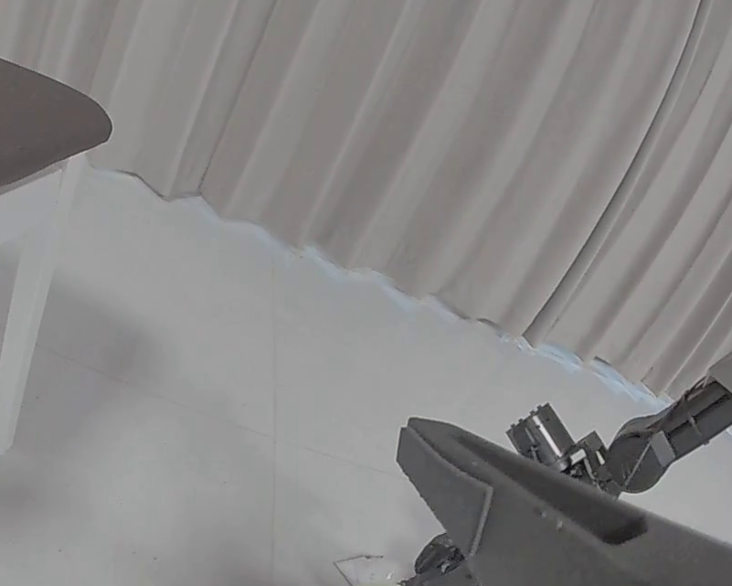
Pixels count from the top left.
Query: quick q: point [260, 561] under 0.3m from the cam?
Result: no
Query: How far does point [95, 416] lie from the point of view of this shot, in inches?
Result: 23.1in
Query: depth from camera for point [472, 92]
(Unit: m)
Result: 1.285m
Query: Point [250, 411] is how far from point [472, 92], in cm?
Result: 101.1cm
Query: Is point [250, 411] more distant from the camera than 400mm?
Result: yes
